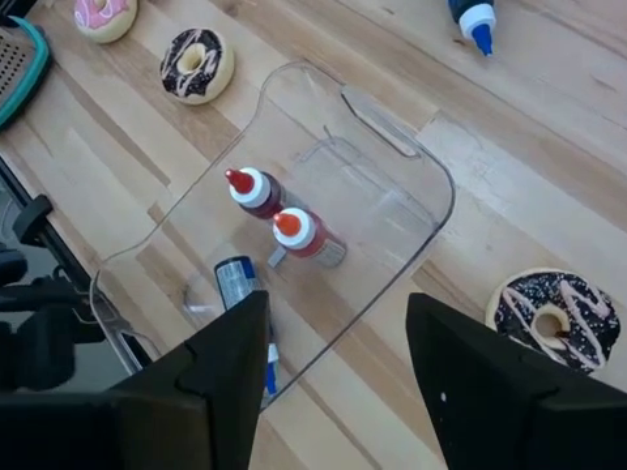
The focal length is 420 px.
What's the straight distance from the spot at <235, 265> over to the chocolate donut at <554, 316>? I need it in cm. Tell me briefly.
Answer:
Around 25.2 centimeters.
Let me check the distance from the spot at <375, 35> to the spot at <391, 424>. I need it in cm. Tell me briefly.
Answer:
Approximately 35.4 centimeters.
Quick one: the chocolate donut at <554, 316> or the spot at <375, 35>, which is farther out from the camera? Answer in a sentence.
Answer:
I think the spot at <375, 35>.
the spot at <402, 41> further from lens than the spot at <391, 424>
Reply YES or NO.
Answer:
YES
